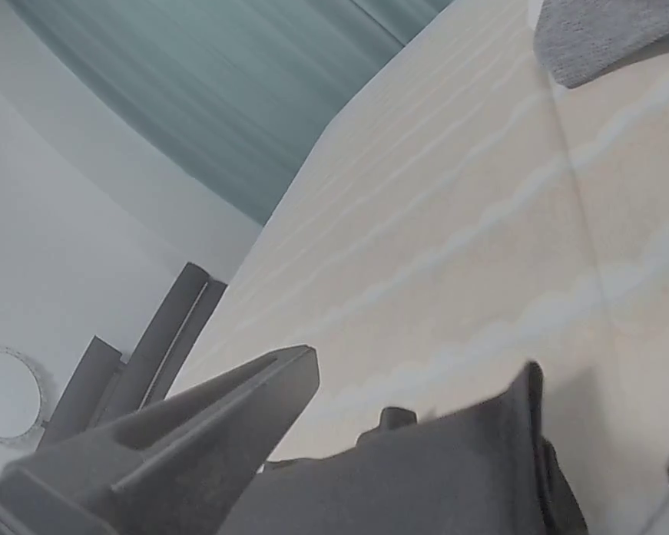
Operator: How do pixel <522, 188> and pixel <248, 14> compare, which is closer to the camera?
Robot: Pixel <522, 188>
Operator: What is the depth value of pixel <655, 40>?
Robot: 0.12 m
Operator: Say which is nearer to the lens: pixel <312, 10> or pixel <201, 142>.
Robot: Pixel <312, 10>
